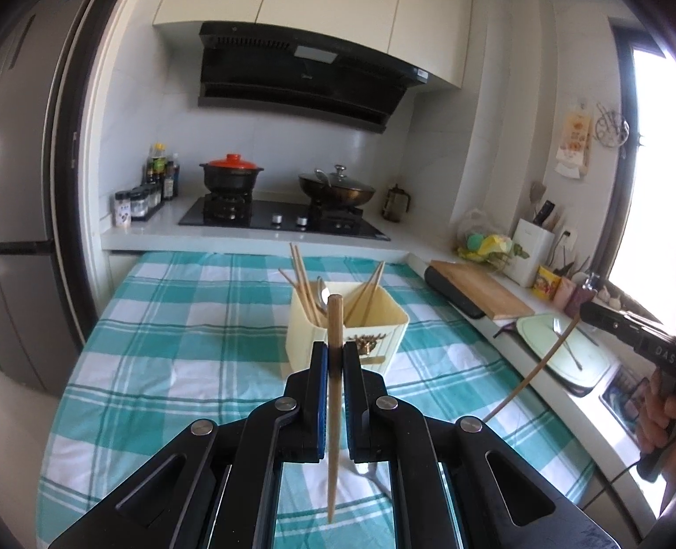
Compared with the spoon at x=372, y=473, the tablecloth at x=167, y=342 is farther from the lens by 12 centimetres.
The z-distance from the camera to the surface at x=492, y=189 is 100 centimetres.
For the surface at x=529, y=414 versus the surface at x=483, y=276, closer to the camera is the surface at x=529, y=414.
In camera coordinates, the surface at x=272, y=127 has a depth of 110 centimetres.
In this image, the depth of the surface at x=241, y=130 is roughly 106 centimetres.
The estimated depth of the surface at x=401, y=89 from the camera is 99 centimetres.
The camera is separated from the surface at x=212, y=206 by 88 centimetres.
